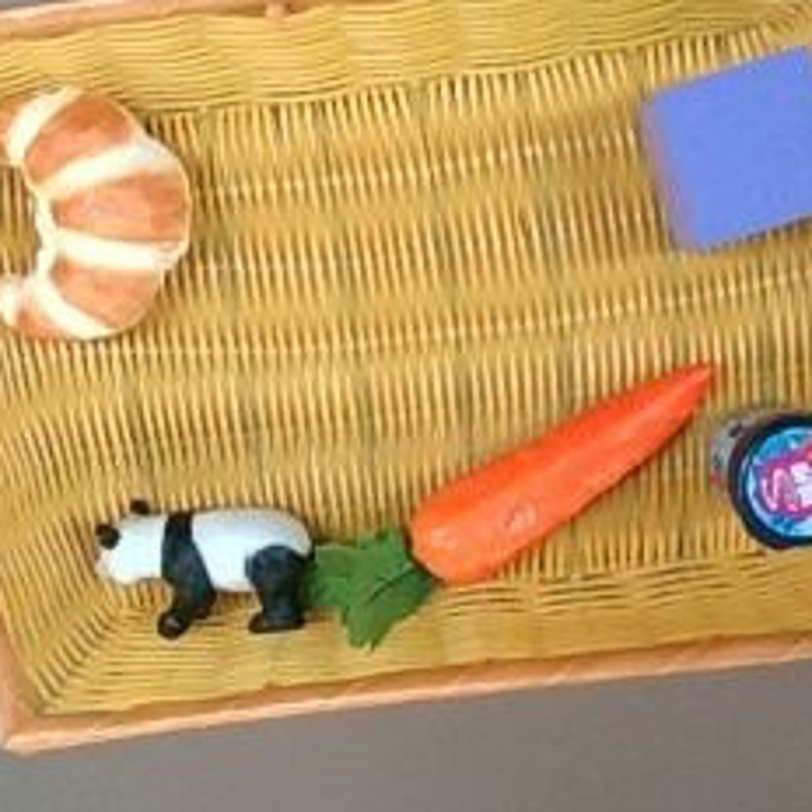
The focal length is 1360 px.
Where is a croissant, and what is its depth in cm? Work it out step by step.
Location: (110, 190)
Edges: (76, 89), (103, 336)
Span in pixels = sqrt((103 - 76)**2 + (336 - 89)**2) = 248 px
True span ~ 9.6 cm
Distance = focal length * true span / span in pixels = 1360 * 9.6 / 248 = 52.6 cm
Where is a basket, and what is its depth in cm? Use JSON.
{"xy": [435, 264], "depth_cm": 57.2}
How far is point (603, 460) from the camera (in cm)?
55.4
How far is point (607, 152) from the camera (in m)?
0.565
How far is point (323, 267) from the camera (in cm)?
57.2
